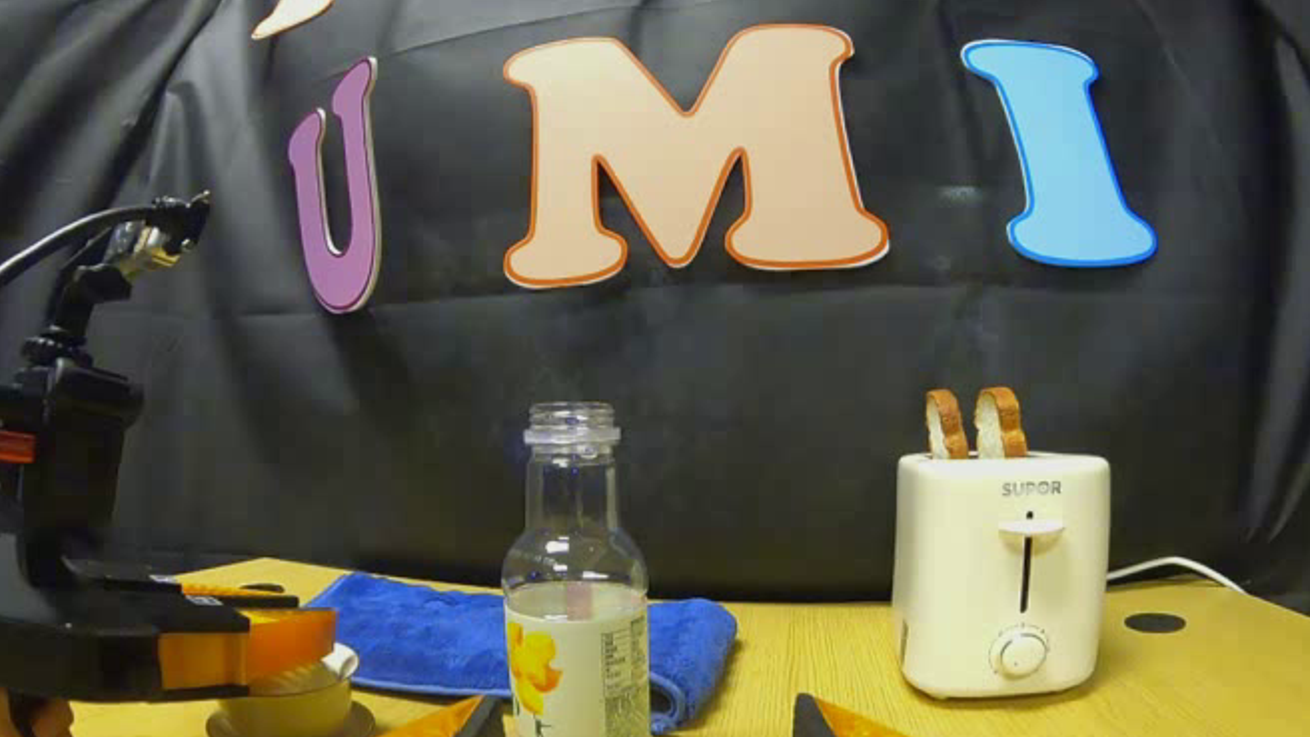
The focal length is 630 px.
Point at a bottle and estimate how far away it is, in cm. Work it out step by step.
Location: (578, 616)
Edges: (506, 609), (648, 600)
Size in the image = sqrt((648 - 506)^2 + (609 - 600)^2) = 142 px
True size ≈ 5.9 cm
Depth = focal length * true size / size in the image = 630 * 5.9 / 142 = 26.2 cm
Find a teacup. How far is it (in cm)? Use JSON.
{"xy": [288, 710], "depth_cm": 23.6}
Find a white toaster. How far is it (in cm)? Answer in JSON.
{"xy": [1003, 576], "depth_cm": 31.6}
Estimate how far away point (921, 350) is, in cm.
53.5
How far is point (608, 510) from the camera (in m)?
0.26
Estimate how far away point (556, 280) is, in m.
0.59
